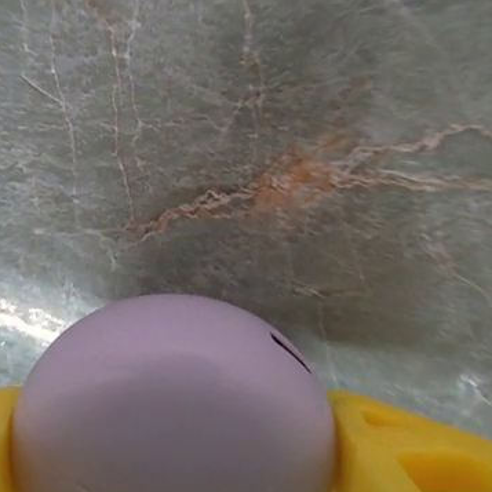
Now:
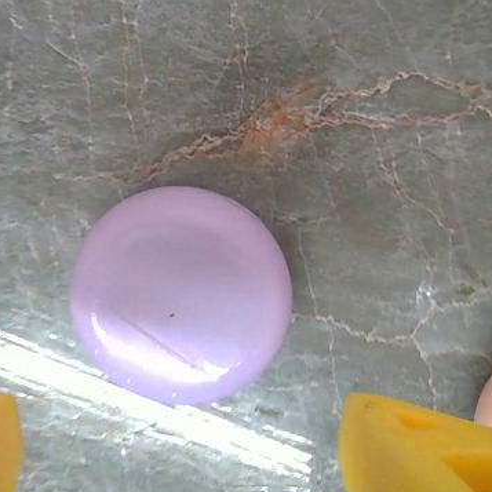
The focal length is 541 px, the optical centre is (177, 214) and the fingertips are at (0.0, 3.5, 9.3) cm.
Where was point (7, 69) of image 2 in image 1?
out of view
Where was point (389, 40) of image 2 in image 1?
[441, 85]
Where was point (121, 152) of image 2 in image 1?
[111, 207]
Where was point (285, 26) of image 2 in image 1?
[311, 65]
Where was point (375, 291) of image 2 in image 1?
[409, 377]
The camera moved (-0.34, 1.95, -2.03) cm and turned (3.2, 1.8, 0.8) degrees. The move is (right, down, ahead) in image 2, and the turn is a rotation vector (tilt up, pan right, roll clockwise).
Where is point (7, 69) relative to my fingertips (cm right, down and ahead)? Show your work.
Match in image 1: out of view, so can't triangulate
Depth by eye ≈ 12.8 cm
Right of the camera = (x − centre x) × depth ÷ focal length = (7 − 177) × 12.8 ÷ 541 = -4.0 cm
Down from the camera = (y − centre y) × depth ÷ focal length = (69 − 214) × 12.8 ÷ 541 = -3.4 cm
From the fingertips = (right, down, depth) − fingertips = (-4.0, -3.4, 12.8) − (0.0, 3.5, 9.3) = (-4.0, -6.9, 3.5) cm
Is that point where the fingertips would close? no
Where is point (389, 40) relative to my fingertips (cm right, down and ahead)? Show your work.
Match in image 1: (441, 85)
Lens distortion: small
With the camera's turn undone = (441, 85) rotated by (-3.2, -1.8, -0.8) degrees = (416, 115)
Disparity in y = 115 − 40 = 75 px
Pixels from centre = 115 − 214 = -99 px
Depth = (focal length × move down − pixels from centre × move ahead) ÷ disparity = (541 × 1.95 − (-99) × (-2.03)) ÷ 75 = (1054.95 − 200.97) ÷ 75 = 853.98 ÷ 75 = 11.4 cm
Right of the camera = (x − centre x) × depth ÷ focal length = (389 − 177) × 11.4 ÷ 541 = 4.5 cm
Down from the camera = (y − centre y) × depth ÷ focal length = (40 − 214) × 11.4 ÷ 541 = -3.7 cm
From the fingertips = (right, down, depth) − fingertips = (4.5, -3.7, 11.4) − (0.0, 3.5, 9.3) = (4.5, -7.2, 2.1) cm
Is that point where the fingertips would close? no
